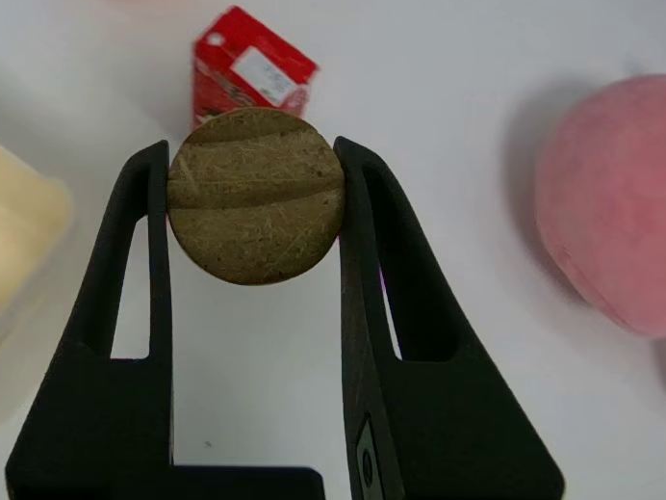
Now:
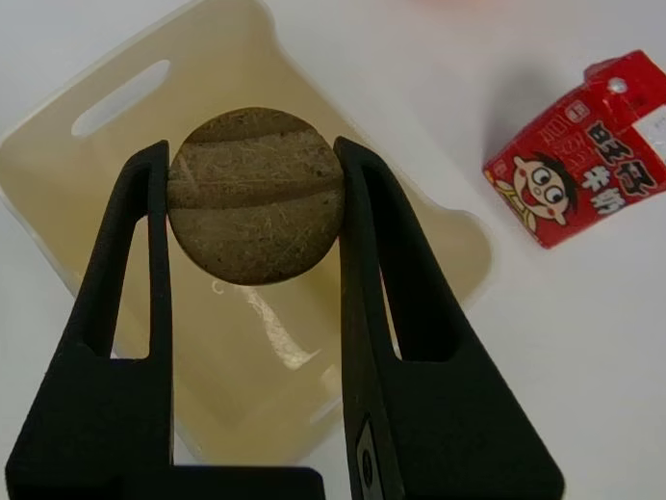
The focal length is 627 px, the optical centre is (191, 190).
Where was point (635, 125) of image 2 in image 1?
[234, 68]
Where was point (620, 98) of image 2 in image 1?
[220, 49]
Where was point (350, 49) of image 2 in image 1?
[64, 55]
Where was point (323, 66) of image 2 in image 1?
[42, 76]
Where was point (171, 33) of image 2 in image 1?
out of view
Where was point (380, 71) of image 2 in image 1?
[93, 68]
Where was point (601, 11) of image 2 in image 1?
out of view
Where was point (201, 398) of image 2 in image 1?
out of view
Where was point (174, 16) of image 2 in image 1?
out of view
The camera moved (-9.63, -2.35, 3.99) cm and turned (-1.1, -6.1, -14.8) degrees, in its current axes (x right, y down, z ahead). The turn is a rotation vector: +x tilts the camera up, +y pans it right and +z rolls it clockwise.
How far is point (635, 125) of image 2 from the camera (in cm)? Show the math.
In image 1: (234, 68)
Lens distortion: small
Without the rotation = (234, 68) rotated by (1.1, 6.1, 14.8) degrees = (333, 78)
Shift in x = 333 - 635 = -302 px
Pixels from centre = 333 - 191 = 142 px
Depth = (focal length * move right - pixels from centre * move ahead) / shift = (627 * (-9.63) - 142 * 3.99) / (-302) = (-6038.01 - 566.58) / (-302) = -6604.59 / (-302) = 21.9 cm
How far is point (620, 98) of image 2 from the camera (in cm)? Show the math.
In image 1: (220, 49)
Lens distortion: small
Without the rotation = (220, 49) rotated by (1.1, 6.1, 14.8) degrees = (324, 55)
Shift in x = 324 - 620 = -296 px
Pixels from centre = 324 - 191 = 133 px
Depth = (focal length * move right - pixels from centre * move ahead) / shift = (627 * (-9.63) - 133 * 3.99) / (-296) = (-6038.01 - 530.67) / (-296) = -6568.68 / (-296) = 22.2 cm
